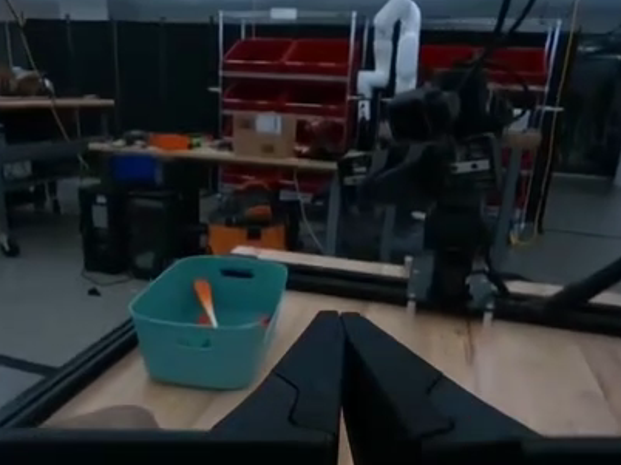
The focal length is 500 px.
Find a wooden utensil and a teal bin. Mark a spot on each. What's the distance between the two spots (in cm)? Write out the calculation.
Wooden utensil: pixel (203, 289), depth: about 66.3 cm
Teal bin: pixel (200, 356), depth: about 49.4 cm
Difference across the image: about 6.1 cm
Depth difference = 66.3 - 49.4 = 16.9 cm
Distance = sqrt(difference across the image^2 + depth difference^2) = sqrt(6.1^2 + 16.9^2) = 18.0 cm
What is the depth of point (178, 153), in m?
2.916
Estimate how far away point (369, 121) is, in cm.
250.2
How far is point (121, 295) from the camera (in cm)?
272.2
